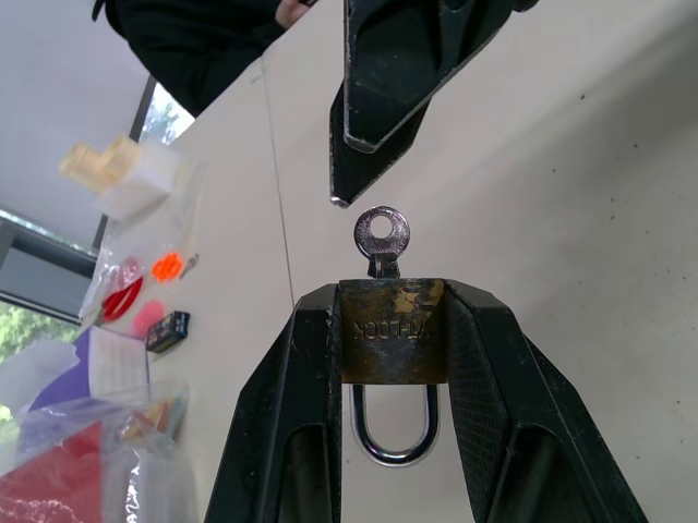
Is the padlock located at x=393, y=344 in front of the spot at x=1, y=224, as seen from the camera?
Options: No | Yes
Yes
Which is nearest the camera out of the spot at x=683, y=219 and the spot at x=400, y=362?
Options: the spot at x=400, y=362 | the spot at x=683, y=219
the spot at x=400, y=362
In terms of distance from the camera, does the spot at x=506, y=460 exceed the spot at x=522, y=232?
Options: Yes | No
No
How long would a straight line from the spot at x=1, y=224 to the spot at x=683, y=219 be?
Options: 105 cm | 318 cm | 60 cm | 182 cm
105 cm
